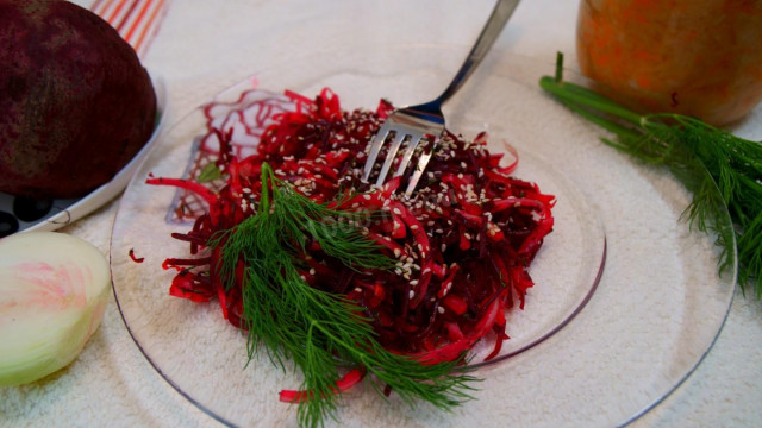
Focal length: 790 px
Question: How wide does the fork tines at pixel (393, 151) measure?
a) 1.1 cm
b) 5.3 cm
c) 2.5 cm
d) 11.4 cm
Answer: c

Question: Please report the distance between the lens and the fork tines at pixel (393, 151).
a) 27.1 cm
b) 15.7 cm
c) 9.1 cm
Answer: a

